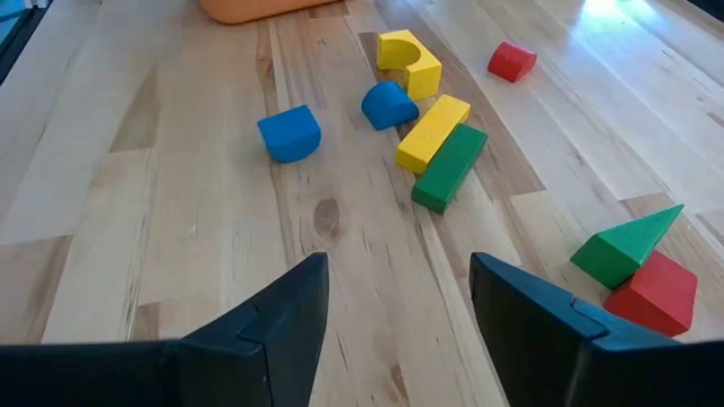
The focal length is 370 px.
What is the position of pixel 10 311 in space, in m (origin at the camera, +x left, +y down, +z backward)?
(0.190, 0.057, -0.194)

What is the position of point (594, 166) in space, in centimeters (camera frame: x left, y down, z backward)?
(-16.7, -2.8, -27.0)

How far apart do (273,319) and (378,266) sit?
6.01 inches

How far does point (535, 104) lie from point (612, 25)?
0.624 ft

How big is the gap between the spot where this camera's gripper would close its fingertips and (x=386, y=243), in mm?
117

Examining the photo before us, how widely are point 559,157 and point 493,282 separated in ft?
0.734

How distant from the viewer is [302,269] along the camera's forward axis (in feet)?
0.303

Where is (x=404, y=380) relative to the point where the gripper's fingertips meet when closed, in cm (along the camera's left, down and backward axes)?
(-0.7, 6.8, -7.0)

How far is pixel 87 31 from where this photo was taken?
36.5 centimetres

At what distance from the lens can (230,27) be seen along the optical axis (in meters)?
0.376

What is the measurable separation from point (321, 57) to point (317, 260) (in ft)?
0.964

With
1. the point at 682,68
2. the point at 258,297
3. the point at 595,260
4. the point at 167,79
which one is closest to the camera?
the point at 258,297

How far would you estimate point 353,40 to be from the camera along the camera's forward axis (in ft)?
1.204

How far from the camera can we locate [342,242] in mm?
225

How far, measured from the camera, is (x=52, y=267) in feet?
0.687

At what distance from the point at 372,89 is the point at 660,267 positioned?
0.220 meters

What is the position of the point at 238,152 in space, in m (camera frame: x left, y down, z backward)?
(0.096, -0.038, -0.269)

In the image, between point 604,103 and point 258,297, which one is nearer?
point 258,297

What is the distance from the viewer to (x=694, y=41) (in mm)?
383

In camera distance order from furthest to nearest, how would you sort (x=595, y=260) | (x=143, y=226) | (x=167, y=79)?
(x=167, y=79) > (x=143, y=226) > (x=595, y=260)

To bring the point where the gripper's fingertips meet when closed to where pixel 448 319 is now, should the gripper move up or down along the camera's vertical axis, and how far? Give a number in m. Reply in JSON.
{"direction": "down", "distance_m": 0.044}

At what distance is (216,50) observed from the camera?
35.0cm

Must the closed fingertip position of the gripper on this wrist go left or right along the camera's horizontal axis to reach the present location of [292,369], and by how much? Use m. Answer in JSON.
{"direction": "left", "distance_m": 0.026}

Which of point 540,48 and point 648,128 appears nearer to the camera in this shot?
point 648,128

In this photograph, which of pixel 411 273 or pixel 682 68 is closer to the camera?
pixel 411 273

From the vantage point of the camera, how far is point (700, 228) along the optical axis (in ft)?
0.781

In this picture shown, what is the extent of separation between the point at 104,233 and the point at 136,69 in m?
0.179
